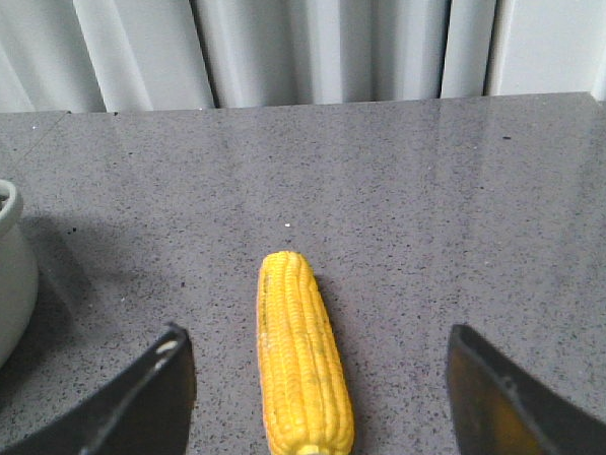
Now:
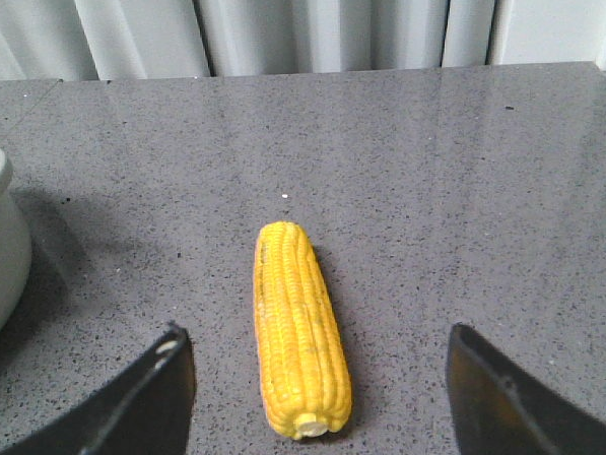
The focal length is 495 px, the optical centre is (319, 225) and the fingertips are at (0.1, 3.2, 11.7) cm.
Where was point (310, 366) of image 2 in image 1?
[312, 396]
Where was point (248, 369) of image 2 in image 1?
[250, 399]
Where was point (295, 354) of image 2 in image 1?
[297, 385]
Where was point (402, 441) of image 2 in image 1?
out of view
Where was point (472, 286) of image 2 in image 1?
[473, 315]
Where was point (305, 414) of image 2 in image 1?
[307, 446]
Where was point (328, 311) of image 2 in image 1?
[330, 340]
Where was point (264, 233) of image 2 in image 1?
[267, 262]
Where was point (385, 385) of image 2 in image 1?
[387, 416]
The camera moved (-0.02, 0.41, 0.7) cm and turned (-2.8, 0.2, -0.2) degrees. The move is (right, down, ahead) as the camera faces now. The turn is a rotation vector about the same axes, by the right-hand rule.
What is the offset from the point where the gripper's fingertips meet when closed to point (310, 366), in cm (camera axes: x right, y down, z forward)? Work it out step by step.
Match in image 1: (312, 396)
Lens distortion: small
Corrected for the turn = (312, 396) rotated by (2.8, -0.2, 0.2) degrees = (310, 369)
Shift in y = 369 - 366 = 3 px, too small to triangulate
Depth by eye ≈ 26.8 cm
Right of the camera = (x - centre x) * depth / focal length = (310 - 319) * 26.8 / 495 = -0.5 cm
Down from the camera = (y - centre y) * depth / focal length = (366 - 225) * 26.8 / 495 = 7.6 cm
Offset = (right, down, depth) - fingertips = (-0.5, 7.6, 26.8) - (0.1, 3.2, 11.7) = (-0.6, 4.4, 15.1) cm
Would the fingertips close on that exact spot? no
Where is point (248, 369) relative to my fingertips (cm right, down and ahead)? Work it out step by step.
Match in image 1: (250, 399)
Lens distortion: small
Corrected for the turn = (250, 399) rotated by (2.8, -0.2, 0.2) degrees = (249, 372)
Shift in y = 372 - 369 = 3 px, too small to triangulate
Depth by eye ≈ 32.4 cm
Right of the camera = (x - centre x) * depth / focal length = (248 - 319) * 32.4 / 495 = -4.6 cm
Down from the camera = (y - centre y) * depth / focal length = (369 - 225) * 32.4 / 495 = 9.4 cm
Offset = (right, down, depth) - fingertips = (-4.6, 9.4, 32.4) - (0.1, 3.2, 11.7) = (-4.7, 6.2, 20.7) cm
Would the fingertips close on that exact spot? no
